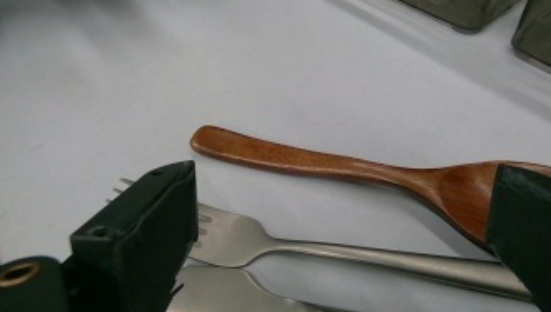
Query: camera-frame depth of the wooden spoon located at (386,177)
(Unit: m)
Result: Roughly 0.146 m from the viewpoint.
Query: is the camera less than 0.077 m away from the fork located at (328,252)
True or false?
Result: false
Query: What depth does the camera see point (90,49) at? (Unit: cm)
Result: Maybe 26.7 cm.
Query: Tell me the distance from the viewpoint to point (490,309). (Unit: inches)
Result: 4.7 in, roughly.
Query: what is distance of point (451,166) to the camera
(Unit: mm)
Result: Its depth is about 143 mm.
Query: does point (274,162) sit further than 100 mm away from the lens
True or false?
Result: true
